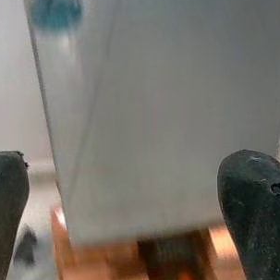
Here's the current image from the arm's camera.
From the camera's point of view, is the fridge door located at [172, 74] more than 2000 mm away? Answer: No
Determine whether the surface at [217, 276] is positioned farther from the camera than the surface at [49, 8]. Answer: Yes
Estimate the distance from the camera to the surface at [253, 202]. Answer: 84 mm
i need the depth for the surface at [191, 258] Answer: 1002 mm
How far does the surface at [119, 216] lie from the point of view of this shot? Answer: 776 mm
How far away from the viewer does the surface at [170, 9] sit? Answer: 570 mm
At what distance from the camera does the surface at [128, 37] appear? Answer: 576 mm
